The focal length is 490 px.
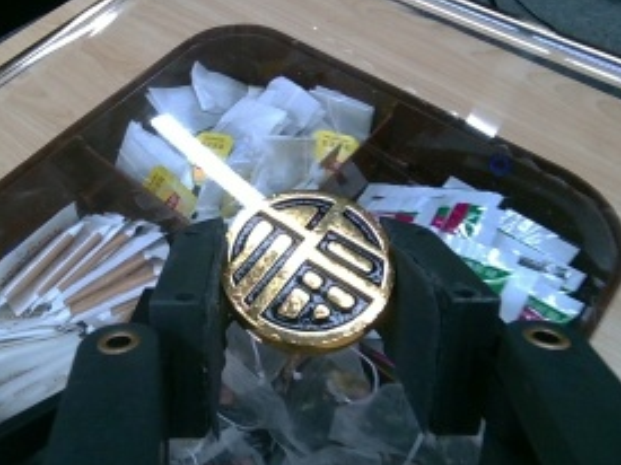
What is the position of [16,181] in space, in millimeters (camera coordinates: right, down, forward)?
(-150, -26, 236)

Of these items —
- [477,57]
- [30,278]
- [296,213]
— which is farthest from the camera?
[477,57]

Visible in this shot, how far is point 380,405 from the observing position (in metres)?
0.190

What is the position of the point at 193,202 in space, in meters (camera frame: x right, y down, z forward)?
(-0.062, -0.016, 0.254)

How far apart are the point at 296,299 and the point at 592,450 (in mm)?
48

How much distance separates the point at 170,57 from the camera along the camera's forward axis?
284mm

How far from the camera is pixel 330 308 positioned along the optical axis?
8.7 cm

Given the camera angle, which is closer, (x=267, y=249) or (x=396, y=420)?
(x=267, y=249)

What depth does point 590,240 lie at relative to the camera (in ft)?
0.761

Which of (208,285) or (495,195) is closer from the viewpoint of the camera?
(208,285)

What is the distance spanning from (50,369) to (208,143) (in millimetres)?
139

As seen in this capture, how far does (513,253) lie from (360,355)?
0.277 feet

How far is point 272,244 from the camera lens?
0.306 ft

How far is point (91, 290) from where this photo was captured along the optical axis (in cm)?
22.5

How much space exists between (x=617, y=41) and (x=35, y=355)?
5.250 feet

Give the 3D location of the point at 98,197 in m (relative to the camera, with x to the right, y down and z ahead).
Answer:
(-0.123, -0.020, 0.274)

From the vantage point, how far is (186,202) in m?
0.255

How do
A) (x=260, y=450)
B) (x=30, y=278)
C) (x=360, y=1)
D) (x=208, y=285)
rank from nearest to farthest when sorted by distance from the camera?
(x=208, y=285) < (x=260, y=450) < (x=30, y=278) < (x=360, y=1)

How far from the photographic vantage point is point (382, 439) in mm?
184

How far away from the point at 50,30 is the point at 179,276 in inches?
16.30

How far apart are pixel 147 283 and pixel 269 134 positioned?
0.103m

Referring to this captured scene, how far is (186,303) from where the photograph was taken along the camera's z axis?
0.070 meters

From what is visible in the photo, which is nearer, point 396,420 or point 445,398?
point 445,398
